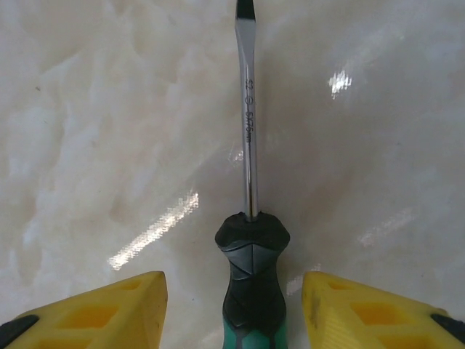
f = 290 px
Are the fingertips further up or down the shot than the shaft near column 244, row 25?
Down.
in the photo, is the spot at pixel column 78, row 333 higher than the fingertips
No.
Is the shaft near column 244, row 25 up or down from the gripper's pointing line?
Up.
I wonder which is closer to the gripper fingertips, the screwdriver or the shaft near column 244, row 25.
The screwdriver.
